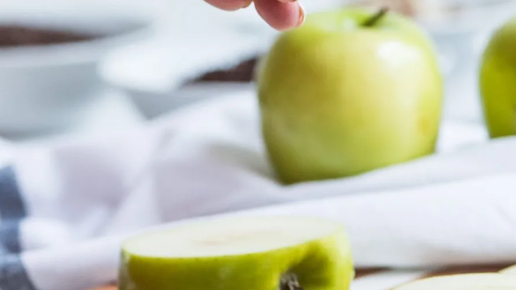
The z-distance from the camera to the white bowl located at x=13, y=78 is 101.3 cm.
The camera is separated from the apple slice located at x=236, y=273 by 64.8 cm.
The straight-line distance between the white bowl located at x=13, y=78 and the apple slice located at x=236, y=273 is 38.0 cm.
